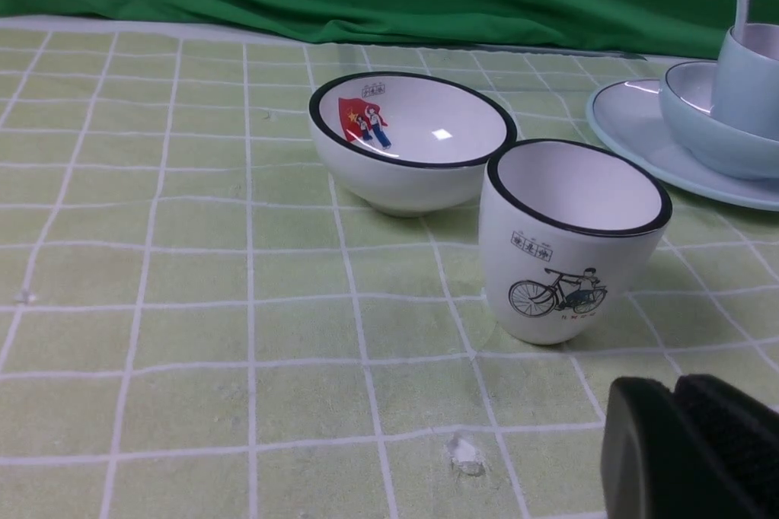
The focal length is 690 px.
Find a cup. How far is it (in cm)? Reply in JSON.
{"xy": [575, 209], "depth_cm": 32.5}
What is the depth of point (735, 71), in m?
0.436
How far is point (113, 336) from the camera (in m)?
0.290
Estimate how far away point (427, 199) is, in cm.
34.5
